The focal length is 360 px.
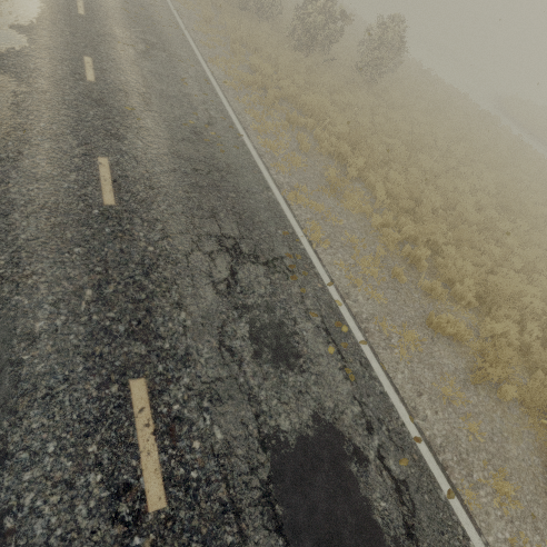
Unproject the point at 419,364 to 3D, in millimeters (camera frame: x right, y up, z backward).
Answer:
(2745, -1699, -6372)

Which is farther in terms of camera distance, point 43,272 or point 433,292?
point 433,292

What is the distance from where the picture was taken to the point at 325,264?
7.54 meters

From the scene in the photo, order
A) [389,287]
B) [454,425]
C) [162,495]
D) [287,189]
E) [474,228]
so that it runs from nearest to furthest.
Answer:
[162,495] → [454,425] → [389,287] → [287,189] → [474,228]

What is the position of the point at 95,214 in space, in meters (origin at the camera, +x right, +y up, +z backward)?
(-3.00, 1.00, -6.39)

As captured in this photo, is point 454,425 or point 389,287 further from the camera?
point 389,287

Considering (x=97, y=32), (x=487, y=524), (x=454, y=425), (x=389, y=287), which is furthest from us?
(x=97, y=32)

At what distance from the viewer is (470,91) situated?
2952 cm

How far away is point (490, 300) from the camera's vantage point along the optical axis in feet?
27.7

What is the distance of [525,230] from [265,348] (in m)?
11.7

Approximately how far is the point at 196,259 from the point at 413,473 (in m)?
4.71

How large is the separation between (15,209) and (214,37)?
13714 mm

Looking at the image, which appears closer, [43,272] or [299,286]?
[43,272]

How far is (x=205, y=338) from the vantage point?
5.25 meters

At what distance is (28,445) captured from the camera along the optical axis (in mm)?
3836

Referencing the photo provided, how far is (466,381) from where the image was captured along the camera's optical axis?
6.37 meters

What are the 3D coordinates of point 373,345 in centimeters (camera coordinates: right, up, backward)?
(183, -132, -632)

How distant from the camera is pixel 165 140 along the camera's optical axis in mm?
8699

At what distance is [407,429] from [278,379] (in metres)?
2.13

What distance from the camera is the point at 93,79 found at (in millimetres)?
9712

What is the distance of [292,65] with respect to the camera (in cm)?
1507

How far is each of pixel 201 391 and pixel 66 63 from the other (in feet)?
31.8
